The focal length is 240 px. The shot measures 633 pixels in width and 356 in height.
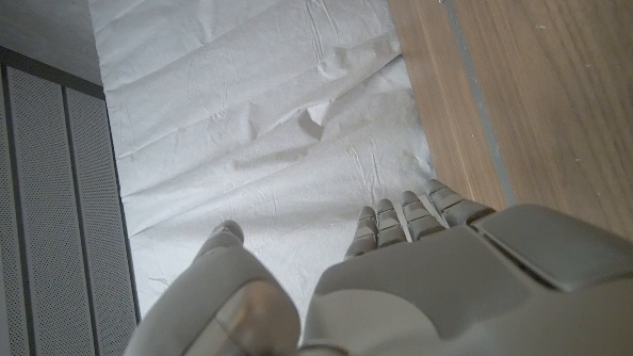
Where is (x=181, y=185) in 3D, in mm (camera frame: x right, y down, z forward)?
(-360, 21, 638)

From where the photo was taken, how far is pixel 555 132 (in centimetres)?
17.0

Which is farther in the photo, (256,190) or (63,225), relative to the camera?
(63,225)

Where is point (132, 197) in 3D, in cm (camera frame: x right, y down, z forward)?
(-52.8, 5.3, 68.7)

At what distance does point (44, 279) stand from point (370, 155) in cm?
141.0

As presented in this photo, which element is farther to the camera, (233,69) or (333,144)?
(233,69)

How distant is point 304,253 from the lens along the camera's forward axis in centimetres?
54.7

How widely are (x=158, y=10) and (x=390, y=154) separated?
77.7 cm

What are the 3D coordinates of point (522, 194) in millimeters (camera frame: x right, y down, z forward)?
(204, 15, 230)

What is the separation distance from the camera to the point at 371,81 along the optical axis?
0.561 metres

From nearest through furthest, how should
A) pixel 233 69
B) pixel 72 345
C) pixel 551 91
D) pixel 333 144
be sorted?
pixel 551 91
pixel 333 144
pixel 233 69
pixel 72 345

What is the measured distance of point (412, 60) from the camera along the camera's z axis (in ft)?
1.575

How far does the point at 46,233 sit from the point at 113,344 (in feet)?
1.836

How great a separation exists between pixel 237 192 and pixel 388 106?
414mm

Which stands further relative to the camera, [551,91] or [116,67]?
[116,67]

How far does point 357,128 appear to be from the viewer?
558 millimetres

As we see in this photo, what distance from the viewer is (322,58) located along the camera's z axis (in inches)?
23.54

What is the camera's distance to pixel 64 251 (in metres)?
1.074

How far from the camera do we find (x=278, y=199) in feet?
1.959

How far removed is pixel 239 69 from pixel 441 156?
1.745 ft

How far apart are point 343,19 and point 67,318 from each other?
5.020 ft

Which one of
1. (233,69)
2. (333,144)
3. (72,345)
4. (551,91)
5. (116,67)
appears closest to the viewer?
(551,91)

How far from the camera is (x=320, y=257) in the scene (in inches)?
21.25
